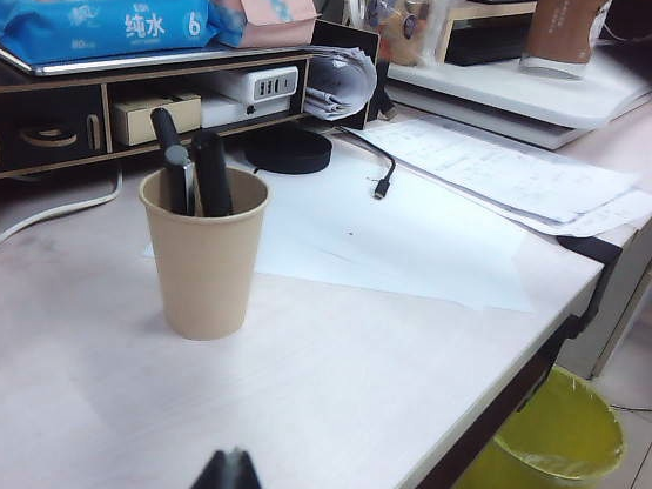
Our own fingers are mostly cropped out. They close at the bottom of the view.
Q1. How far do I shift left or right to line up with the cup at pixel (204, 255)? Answer in centimeters.
A1. The off-center distance of the cup at pixel (204, 255) from the gripper centerline is 3.8 cm to the left.

Q2. How far back from the lens is the cup at pixel (204, 255)? Answer in centimeters.
A2. The camera sees the cup at pixel (204, 255) at a depth of 29.6 cm.

